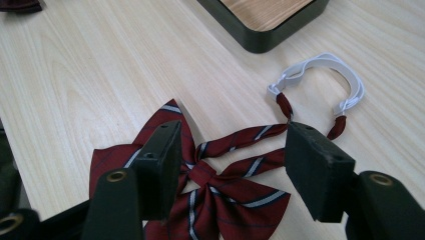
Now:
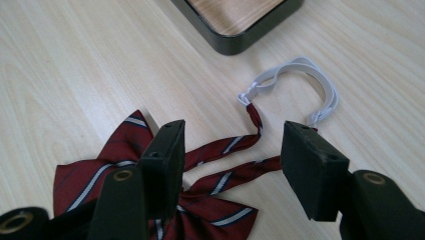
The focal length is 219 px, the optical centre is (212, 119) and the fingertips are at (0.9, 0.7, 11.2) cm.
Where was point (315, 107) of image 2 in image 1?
[340, 99]
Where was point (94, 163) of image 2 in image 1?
[130, 147]
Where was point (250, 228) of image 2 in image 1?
[282, 211]
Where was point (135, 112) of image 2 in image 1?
[170, 101]
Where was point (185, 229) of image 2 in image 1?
[218, 211]
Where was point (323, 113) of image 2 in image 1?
[350, 102]
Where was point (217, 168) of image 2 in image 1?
[248, 153]
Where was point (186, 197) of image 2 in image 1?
[220, 178]
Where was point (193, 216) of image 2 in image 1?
[226, 198]
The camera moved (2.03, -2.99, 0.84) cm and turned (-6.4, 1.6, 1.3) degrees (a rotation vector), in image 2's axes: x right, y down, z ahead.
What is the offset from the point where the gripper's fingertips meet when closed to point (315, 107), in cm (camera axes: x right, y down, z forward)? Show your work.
In image 1: (340, 99)
Lens distortion: small
Corrected for the turn = (340, 99) rotated by (6.4, -1.6, -1.3) degrees = (333, 72)
Disparity in y = 72 − 107 = -35 px
Pixels from centre = 72 − 119 = -47 px
Depth = (focal length × move down − pixels from centre × move ahead) ÷ disparity = (219 × (-2.99) − (-47) × 0.84) ÷ (-35) = (-654.81 − (-39.48)) ÷ (-35) = -615.33 ÷ (-35) = 17.6 cm
Right of the camera = (x − centre x) × depth ÷ focal length = (315 − 212) × 17.6 ÷ 219 = 8.3 cm
Down from the camera = (y − centre y) × depth ÷ focal length = (107 − 119) × 17.6 ÷ 219 = -1.0 cm
From the fingertips = (right, down, depth) − fingertips = (8.3, -1.0, 17.6) − (0.9, 0.7, 11.2) = (7.4, -1.7, 6.4) cm
Would the fingertips close on that exact spot? no
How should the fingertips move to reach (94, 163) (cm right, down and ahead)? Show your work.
In image 1: (130, 147)
Lens distortion: small
Corrected for the turn = (130, 147) rotated by (6.4, -1.6, -1.3) degrees = (124, 124)
Disparity in y = 124 − 163 = -39 px
Pixels from centre = 124 − 119 = 5 px
Depth = (focal length × move down − pixels from centre × move ahead) ÷ disparity = (219 × (-2.99) − 5 × 0.84) ÷ (-39) = (-654.81 − 4.2) ÷ (-39) = -659.01 ÷ (-39) = 16.9 cm
Right of the camera = (x − centre x) × depth ÷ focal length = (94 − 212) × 16.9 ÷ 219 = -9.1 cm
Down from the camera = (y − centre y) × depth ÷ focal length = (163 − 119) × 16.9 ÷ 219 = 3.4 cm
From the fingertips = (right, down, depth) − fingertips = (-9.1, 3.4, 16.9) − (0.9, 0.7, 11.2) = (-10.0, 2.7, 5.7) cm
Would the fingertips close on that exact spot? no
